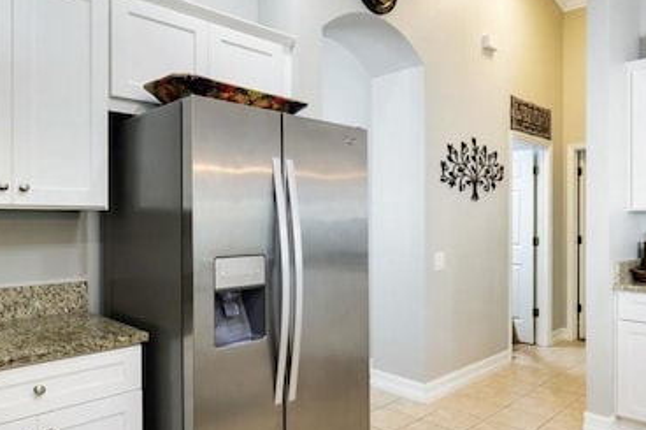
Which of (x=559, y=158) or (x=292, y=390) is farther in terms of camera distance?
(x=559, y=158)

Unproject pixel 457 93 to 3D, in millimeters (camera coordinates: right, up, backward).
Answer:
(1044, 936, -3951)

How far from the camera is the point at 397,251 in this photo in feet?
12.6

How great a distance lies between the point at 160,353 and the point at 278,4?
6.99 ft

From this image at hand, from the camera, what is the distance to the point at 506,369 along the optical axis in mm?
4354

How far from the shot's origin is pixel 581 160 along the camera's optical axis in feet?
17.0

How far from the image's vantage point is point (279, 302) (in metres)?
2.00

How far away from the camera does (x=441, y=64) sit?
150 inches

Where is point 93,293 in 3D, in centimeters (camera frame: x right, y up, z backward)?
(-107, -37, -238)

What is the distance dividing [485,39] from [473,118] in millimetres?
668

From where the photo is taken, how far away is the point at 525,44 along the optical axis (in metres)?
4.61

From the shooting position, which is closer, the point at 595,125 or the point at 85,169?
the point at 85,169

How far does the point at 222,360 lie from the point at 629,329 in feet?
8.10

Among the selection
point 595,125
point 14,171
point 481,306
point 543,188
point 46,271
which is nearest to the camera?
point 14,171

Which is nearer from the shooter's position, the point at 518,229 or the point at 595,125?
the point at 595,125

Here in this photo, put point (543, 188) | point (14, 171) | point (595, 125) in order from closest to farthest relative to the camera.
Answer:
1. point (14, 171)
2. point (595, 125)
3. point (543, 188)

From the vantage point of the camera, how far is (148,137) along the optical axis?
2.01m

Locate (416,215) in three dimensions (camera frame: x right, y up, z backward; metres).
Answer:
(0.69, 0.00, -3.72)

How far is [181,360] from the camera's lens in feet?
5.95

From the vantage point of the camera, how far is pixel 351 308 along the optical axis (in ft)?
7.56

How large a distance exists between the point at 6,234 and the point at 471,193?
319cm

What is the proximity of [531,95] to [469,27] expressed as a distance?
3.64 feet

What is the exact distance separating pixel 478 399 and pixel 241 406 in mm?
2385
